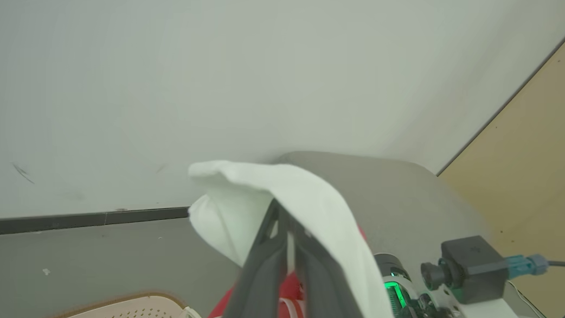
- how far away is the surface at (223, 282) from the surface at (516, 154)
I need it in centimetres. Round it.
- About 177 centimetres
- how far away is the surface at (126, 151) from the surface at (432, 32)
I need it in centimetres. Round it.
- About 90 centimetres
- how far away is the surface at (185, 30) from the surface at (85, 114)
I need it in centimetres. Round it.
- About 24 centimetres
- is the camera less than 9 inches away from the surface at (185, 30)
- No
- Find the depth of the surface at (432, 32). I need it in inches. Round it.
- About 31 inches
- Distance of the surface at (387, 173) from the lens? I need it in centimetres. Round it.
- About 99 centimetres
